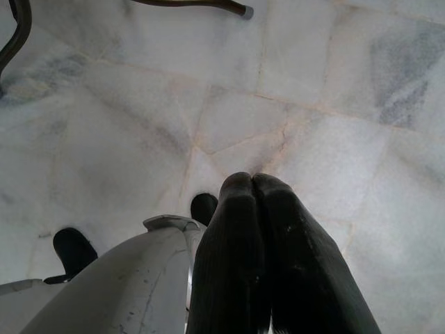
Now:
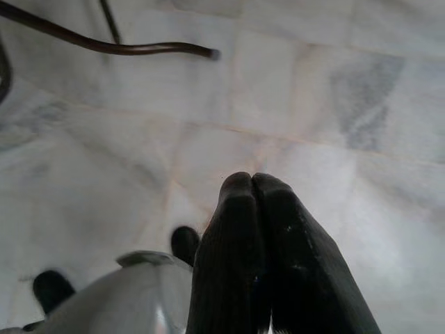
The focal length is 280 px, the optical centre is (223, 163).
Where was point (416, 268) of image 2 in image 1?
[436, 248]
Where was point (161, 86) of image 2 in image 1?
[187, 44]
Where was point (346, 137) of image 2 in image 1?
[380, 111]
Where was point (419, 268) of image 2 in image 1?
[440, 249]
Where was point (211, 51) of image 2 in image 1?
[245, 9]
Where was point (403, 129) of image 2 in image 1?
[442, 107]
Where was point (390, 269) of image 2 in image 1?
[410, 248]
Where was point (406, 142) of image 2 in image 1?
[443, 121]
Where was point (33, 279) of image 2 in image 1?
[53, 235]
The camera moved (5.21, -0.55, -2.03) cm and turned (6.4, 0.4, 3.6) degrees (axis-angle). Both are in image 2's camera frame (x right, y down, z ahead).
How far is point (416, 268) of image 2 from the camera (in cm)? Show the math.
Match in image 1: (436, 248)
Lens distortion: small
Without the rotation = (436, 248) rotated by (-6.4, -0.4, -3.6) degrees = (447, 269)
Disparity in x = 447 - 416 = 31 px
Pixels from centre = 447 - 223 = 224 px
Depth = (focal length * move right - pixels from centre * move ahead) / disparity = (280 * 5.21 - 224 * (-2.03)) / 31 = (1458.8 - (-454.72)) / 31 = 1913.52 / 31 = 61.7 cm
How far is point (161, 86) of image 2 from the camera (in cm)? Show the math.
Match in image 1: (187, 44)
Lens distortion: small
Without the rotation = (187, 44) rotated by (-6.4, -0.4, -3.6) degrees = (180, 82)
Disparity in x = 180 - 161 = 19 px
Pixels from centre = 180 - 223 = -43 px
Depth = (focal length * move right - pixels from centre * move ahead) / disparity = (280 * 5.21 - (-43) * (-2.03)) / 19 = (1458.8 - 87.29) / 19 = 1371.51 / 19 = 72.2 cm
